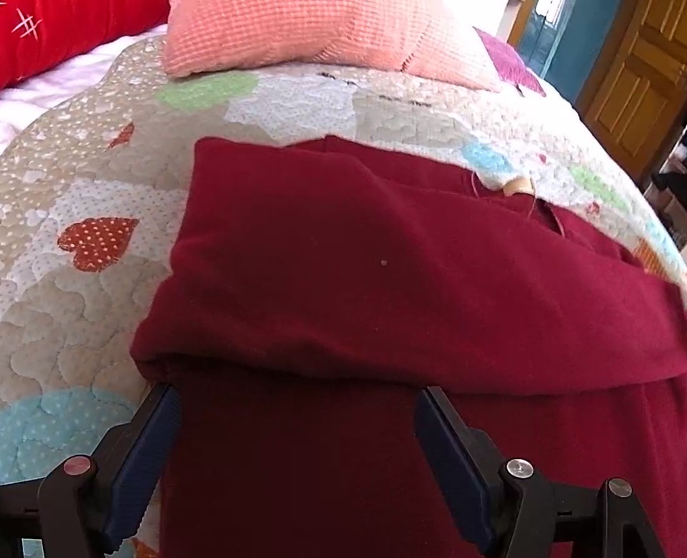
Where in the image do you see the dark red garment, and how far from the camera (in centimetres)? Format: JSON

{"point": [400, 277], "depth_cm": 16.9}

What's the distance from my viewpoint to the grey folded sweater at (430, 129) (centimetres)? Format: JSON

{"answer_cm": null}

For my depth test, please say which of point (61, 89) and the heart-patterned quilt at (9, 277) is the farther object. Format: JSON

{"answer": "point (61, 89)"}

